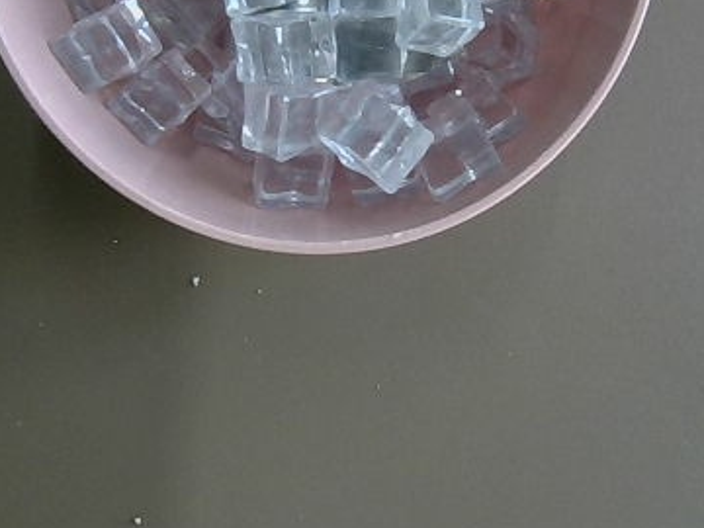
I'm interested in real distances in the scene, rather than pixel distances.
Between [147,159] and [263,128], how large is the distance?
4.1 centimetres

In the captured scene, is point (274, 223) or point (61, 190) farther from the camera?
point (61, 190)

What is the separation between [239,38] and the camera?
0.871 feet

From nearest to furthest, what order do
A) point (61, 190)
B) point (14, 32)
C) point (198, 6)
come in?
point (14, 32) → point (198, 6) → point (61, 190)

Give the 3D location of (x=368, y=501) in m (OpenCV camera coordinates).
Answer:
(0.007, 0.095, 0.364)

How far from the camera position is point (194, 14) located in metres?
0.293

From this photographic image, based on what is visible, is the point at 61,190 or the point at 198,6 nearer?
the point at 198,6

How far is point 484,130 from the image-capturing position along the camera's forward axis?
0.273m

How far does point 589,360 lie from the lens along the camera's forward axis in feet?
1.181

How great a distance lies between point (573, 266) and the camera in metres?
0.356

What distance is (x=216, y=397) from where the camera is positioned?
35.9cm

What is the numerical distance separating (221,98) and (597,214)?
0.155 metres

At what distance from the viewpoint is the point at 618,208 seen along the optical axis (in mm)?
354

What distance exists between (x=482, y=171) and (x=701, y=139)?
12.8 cm

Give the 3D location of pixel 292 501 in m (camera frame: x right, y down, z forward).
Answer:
(-0.024, 0.095, 0.364)

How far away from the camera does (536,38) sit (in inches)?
12.14

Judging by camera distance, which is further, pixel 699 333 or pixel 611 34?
pixel 699 333

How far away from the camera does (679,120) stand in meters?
0.352

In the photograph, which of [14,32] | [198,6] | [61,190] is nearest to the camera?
[14,32]

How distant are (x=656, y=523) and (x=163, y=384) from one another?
205 millimetres

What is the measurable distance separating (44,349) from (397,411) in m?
0.141

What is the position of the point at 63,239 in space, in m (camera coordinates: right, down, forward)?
(-0.112, -0.010, 0.353)

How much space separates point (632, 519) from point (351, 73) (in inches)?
8.55
